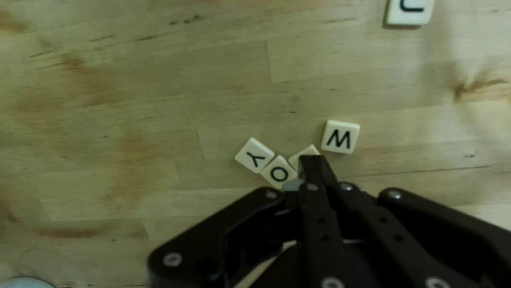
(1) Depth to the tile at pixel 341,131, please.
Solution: Roughly 171 millimetres.
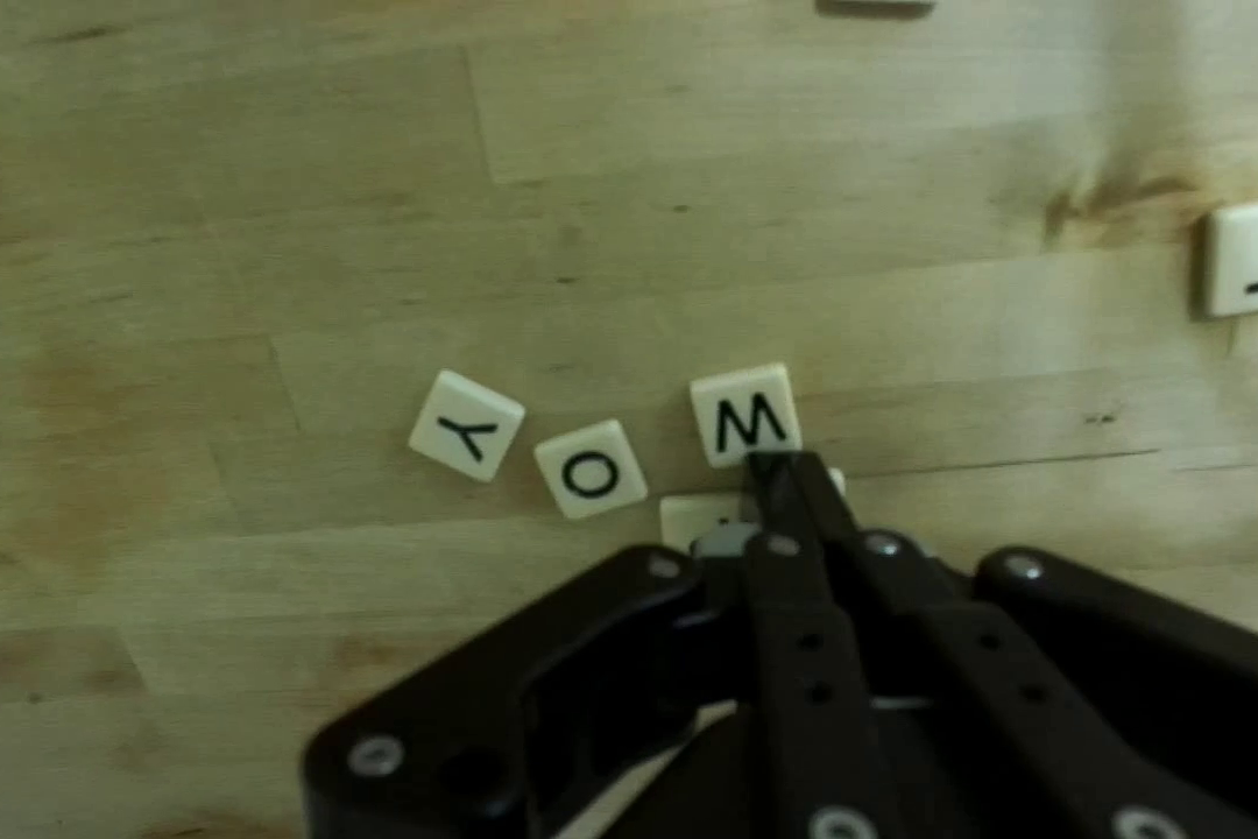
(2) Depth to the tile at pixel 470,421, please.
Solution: Roughly 170 millimetres.
